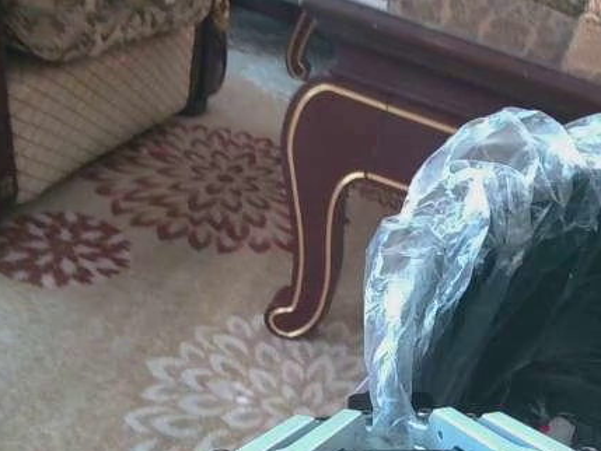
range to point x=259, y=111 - 1.680 metres
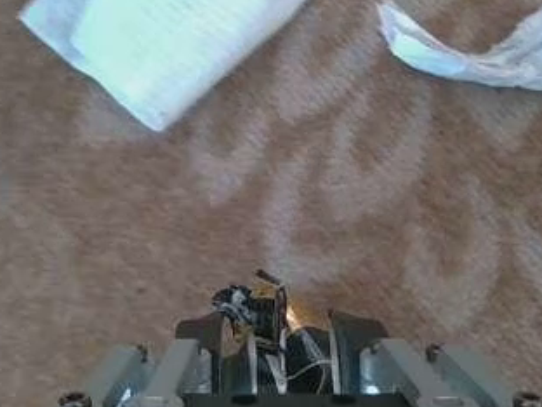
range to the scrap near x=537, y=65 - 0.252 metres
